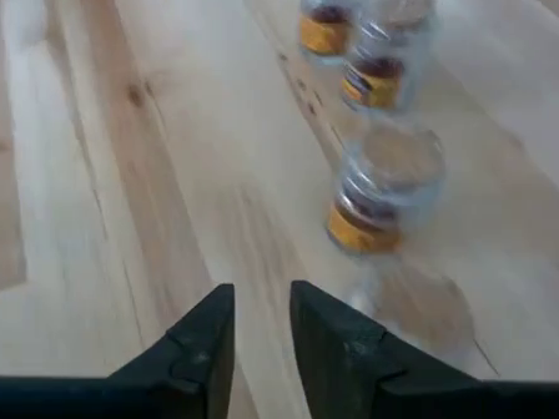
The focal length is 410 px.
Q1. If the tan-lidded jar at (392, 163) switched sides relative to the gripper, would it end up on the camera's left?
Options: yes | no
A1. yes

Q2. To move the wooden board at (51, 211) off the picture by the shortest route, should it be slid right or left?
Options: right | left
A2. left

